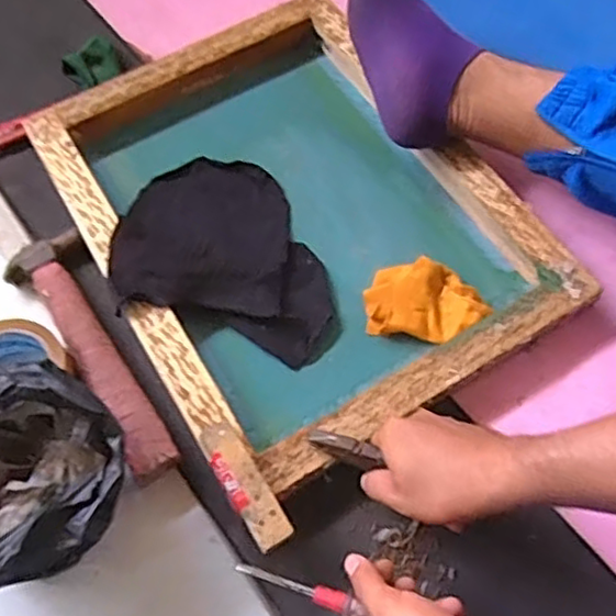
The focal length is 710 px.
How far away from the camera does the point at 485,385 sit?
2.116ft

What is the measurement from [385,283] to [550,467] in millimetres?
268

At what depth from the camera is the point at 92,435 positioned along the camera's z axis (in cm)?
52.4

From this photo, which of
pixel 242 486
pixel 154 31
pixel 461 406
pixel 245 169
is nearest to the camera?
pixel 242 486

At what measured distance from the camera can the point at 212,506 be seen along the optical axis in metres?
0.60

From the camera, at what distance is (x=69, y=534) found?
0.49 metres

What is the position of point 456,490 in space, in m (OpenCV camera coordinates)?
(0.099, 0.122, 0.487)

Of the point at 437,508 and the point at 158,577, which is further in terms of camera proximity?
the point at 158,577

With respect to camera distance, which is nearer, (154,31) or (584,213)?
(584,213)

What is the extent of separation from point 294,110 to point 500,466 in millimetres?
453

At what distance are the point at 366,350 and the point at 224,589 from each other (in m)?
0.23

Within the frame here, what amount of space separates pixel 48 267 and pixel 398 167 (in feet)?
1.20

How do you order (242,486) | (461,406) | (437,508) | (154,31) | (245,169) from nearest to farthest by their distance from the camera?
(437,508), (242,486), (461,406), (245,169), (154,31)

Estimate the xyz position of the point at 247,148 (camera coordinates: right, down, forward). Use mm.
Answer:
(-63, -167, 736)

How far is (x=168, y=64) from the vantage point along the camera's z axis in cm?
75.8

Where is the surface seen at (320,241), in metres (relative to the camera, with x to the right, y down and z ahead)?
(0.012, -0.067, 0.709)

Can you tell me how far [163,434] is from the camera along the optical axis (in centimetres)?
59.9

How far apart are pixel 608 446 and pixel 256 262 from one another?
0.35 metres

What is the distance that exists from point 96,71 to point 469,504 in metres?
0.60

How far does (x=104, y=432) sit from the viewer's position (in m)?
0.52

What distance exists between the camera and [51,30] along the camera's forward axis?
824mm

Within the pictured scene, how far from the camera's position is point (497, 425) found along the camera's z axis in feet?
2.05

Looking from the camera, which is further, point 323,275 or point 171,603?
point 323,275
